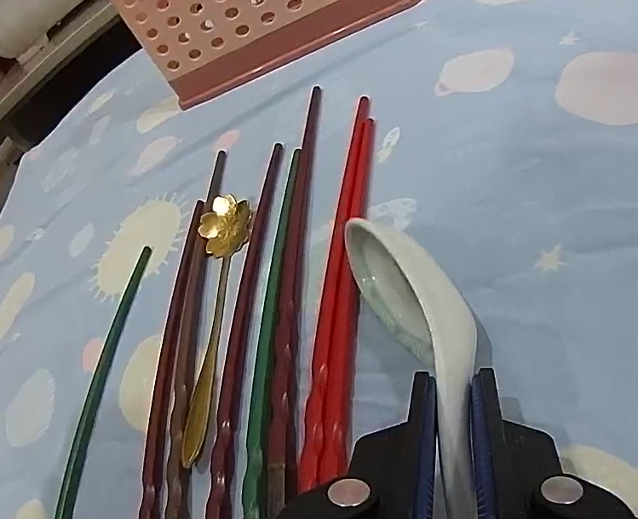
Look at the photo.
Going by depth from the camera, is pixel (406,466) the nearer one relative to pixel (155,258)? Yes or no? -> Yes
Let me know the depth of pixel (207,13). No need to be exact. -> 307 millimeters
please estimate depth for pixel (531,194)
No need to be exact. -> 167 millimeters
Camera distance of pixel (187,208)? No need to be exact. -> 272 millimeters
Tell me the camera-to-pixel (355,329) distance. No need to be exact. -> 170 millimeters
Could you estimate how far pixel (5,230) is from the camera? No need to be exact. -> 425 millimeters
